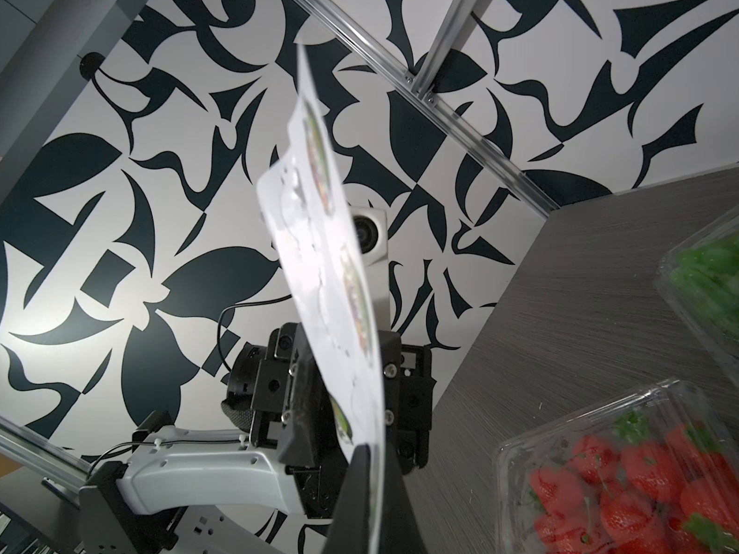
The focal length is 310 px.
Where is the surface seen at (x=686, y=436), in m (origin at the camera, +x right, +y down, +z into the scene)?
(0.246, 0.115, 0.235)

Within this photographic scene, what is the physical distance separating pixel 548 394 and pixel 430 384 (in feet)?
1.18

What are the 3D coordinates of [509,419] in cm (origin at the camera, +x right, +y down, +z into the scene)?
(21.4, 20.4, 47.2)

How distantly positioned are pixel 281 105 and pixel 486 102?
423mm

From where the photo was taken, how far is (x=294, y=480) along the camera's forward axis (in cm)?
25.7

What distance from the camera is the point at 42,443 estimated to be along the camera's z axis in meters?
0.63

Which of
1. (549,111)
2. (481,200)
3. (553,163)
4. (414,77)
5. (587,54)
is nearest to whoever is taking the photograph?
(587,54)

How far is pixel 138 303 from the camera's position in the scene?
0.64m

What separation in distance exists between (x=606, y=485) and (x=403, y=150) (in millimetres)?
641

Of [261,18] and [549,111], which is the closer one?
[549,111]

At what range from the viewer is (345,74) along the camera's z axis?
0.69 metres

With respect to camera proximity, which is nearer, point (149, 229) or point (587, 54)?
point (587, 54)

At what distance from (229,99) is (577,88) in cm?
64.0

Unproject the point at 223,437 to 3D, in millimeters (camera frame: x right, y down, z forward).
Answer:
(-141, 145, 305)

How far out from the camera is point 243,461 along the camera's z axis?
274mm

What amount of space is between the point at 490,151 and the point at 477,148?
0.094 ft

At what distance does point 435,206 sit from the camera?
73.1cm

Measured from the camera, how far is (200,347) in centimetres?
66.5

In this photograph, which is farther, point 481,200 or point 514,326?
point 481,200

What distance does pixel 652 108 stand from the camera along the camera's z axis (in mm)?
428

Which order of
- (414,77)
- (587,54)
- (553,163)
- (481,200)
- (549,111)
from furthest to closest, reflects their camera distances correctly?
(481,200) → (414,77) → (553,163) → (549,111) → (587,54)

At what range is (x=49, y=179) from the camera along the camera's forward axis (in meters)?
0.61

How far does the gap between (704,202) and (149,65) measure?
95.1 cm
